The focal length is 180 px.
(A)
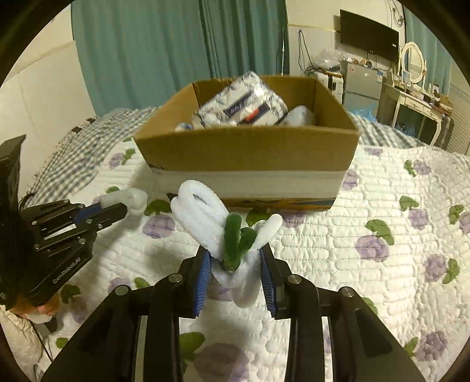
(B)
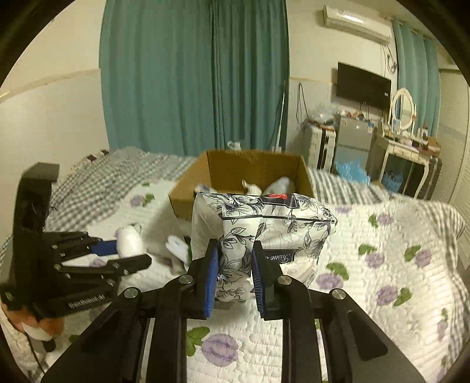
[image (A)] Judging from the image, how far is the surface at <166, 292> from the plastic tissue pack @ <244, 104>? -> approx. 0.225 m
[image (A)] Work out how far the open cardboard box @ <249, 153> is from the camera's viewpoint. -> approx. 0.151 m
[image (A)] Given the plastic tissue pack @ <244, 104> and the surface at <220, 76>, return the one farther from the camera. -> the surface at <220, 76>
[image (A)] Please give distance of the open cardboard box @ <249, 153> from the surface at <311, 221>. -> approx. 0.117 m
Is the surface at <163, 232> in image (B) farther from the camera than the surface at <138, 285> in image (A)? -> yes
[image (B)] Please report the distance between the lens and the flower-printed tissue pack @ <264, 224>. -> approx. 0.122 m
